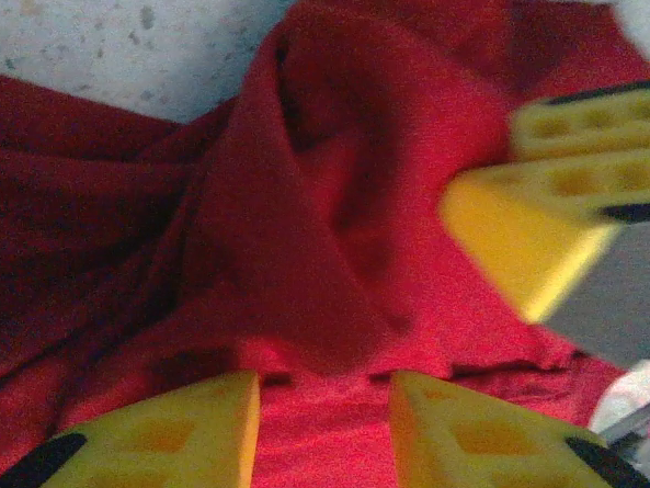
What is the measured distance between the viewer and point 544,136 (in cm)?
11.7

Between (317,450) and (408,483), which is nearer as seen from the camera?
(408,483)

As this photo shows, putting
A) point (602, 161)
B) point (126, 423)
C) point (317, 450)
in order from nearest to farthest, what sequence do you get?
point (126, 423)
point (602, 161)
point (317, 450)

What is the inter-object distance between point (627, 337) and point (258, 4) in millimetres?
136

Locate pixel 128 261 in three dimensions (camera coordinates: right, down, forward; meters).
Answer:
(-0.056, 0.005, 0.119)

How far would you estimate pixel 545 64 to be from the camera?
0.640 feet

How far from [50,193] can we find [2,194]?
11 mm

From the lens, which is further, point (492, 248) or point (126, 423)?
point (492, 248)

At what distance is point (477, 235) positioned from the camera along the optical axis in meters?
0.110

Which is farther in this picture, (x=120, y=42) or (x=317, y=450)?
(x=317, y=450)

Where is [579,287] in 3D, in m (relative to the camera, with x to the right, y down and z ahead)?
(0.059, 0.010, 0.099)

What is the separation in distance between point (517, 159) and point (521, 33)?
0.113m

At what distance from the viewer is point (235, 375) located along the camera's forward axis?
85 millimetres

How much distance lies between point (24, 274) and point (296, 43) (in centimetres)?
9.2

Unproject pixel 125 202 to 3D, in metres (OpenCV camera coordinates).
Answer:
(-0.055, -0.011, 0.115)

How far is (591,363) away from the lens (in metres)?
0.338

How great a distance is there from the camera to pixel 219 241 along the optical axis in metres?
0.108

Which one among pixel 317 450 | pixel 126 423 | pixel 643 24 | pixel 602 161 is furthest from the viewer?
pixel 643 24

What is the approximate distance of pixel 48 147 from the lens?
0.352 feet

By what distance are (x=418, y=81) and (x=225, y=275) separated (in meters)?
0.066

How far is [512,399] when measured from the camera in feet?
0.897

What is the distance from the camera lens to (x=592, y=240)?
8.9cm

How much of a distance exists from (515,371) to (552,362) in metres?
0.035
